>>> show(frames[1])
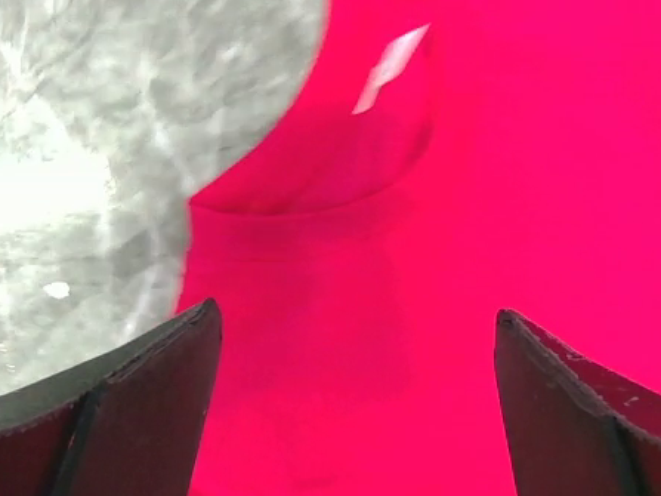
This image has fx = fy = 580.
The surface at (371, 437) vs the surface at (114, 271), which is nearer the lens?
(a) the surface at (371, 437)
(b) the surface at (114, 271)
b
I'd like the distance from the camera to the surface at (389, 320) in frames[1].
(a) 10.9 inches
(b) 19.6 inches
a
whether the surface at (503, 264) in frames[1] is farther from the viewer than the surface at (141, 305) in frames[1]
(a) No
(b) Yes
b
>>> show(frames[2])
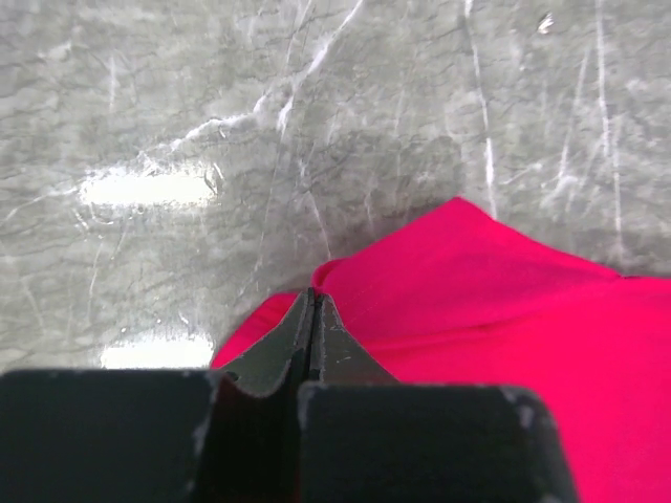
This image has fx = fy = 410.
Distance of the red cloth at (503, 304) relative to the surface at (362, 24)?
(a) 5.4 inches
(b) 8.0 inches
b
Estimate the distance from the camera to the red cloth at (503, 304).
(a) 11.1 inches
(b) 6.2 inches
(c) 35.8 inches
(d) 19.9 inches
a
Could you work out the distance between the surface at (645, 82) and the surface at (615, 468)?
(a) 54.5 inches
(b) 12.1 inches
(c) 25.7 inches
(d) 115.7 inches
b
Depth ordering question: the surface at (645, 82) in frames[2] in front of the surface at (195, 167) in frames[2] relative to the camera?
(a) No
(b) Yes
a
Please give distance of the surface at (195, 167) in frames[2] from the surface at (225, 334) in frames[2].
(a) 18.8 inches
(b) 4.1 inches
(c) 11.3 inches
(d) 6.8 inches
b
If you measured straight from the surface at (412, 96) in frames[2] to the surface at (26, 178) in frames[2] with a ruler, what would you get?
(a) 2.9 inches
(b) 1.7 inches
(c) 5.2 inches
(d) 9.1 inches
d
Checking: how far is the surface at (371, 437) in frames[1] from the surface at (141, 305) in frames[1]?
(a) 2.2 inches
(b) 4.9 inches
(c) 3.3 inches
b
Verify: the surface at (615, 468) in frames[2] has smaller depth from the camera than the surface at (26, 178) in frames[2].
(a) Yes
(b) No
b
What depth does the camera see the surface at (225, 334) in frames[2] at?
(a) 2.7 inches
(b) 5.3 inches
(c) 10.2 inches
c
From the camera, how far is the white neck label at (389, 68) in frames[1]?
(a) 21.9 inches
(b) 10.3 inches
b
